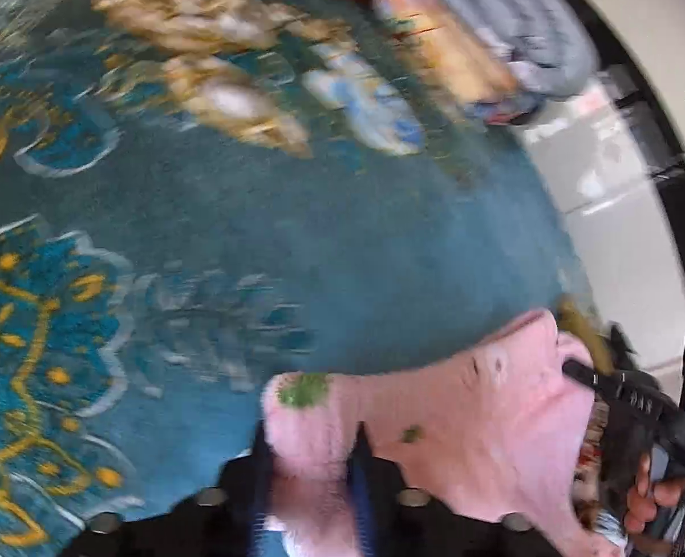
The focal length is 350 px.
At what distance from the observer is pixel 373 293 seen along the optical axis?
0.243 metres

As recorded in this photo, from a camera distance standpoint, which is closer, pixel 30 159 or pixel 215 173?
pixel 30 159

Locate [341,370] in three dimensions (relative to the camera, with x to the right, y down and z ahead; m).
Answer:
(0.000, 0.052, 0.193)

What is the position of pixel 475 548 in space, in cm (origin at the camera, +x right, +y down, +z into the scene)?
(3.2, 5.6, 5.6)

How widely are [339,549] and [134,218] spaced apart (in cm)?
16.8

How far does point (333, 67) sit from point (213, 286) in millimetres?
355

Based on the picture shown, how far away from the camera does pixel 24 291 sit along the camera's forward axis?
0.315ft

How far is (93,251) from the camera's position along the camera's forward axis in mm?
125

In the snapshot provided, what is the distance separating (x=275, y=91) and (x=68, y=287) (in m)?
0.245

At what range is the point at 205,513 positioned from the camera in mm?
61

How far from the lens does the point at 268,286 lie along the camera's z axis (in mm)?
184

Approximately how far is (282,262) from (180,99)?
14.0cm

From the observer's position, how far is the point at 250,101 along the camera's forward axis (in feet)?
0.821

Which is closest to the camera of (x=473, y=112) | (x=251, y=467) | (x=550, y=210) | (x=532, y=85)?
(x=251, y=467)

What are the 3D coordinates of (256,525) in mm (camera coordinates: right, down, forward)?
(-19, 56, 64)

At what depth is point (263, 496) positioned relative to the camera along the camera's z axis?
0.074 metres

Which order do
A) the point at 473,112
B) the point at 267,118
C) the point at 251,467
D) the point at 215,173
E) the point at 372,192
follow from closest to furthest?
the point at 251,467, the point at 215,173, the point at 267,118, the point at 372,192, the point at 473,112

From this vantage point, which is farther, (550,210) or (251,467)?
(550,210)

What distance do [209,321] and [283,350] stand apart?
4.1 centimetres

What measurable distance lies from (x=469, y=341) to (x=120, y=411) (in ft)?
0.954

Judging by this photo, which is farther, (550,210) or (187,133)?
(550,210)

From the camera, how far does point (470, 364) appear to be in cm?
21.0

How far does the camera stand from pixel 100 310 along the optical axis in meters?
0.117
